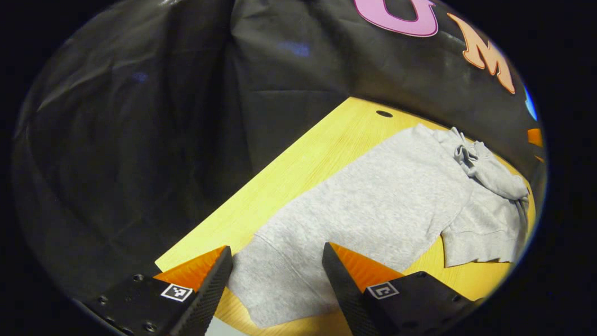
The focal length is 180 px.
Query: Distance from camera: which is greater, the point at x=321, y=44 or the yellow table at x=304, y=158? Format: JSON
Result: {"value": "point at x=321, y=44"}
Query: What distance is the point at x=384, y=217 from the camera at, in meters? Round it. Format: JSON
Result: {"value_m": 0.18}
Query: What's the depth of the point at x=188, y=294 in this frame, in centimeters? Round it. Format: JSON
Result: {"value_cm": 5}
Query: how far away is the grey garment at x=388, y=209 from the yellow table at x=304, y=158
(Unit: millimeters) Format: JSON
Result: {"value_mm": 142}
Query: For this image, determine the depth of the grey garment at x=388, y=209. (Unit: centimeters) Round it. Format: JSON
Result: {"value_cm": 19}
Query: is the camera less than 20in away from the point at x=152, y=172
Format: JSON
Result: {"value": true}
